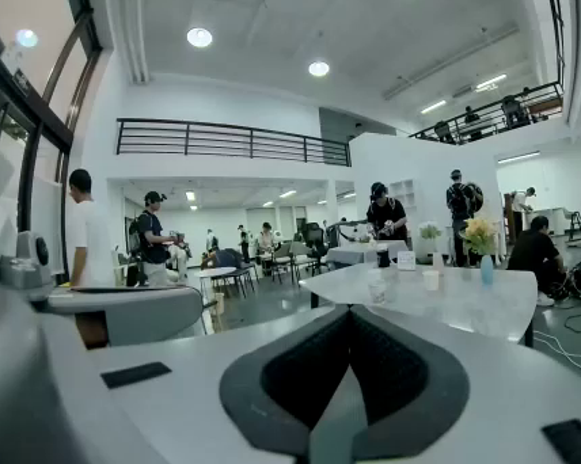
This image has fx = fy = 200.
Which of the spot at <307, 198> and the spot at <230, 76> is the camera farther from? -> spot at <307, 198>
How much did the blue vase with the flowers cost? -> I can't tell what the vase cost from this photo.
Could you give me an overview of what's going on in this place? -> This is a large, white-walled indoor space with an upper level behind dark railings, where a number of people are standing or crouching around tables and chairs. Some of them wear caps and backpacks and seem busy with things in their hands. In the foreground, dark gripper jaws point toward a pale table with flowers on it.
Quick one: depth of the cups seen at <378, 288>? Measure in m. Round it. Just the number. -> 0.8
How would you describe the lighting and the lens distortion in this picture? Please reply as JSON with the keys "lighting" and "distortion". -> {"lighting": "bright indoor ceiling lights, with windows on the left", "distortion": "strong wide-angle curvature"}
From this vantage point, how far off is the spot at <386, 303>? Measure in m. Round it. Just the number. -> 0.7
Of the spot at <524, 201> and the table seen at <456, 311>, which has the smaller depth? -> table seen at <456, 311>
